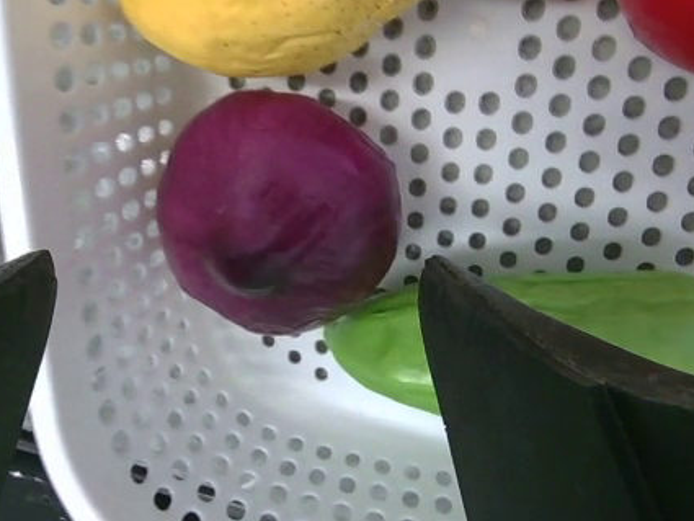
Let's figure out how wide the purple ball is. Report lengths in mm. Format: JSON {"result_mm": 74}
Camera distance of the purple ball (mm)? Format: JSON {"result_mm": 177}
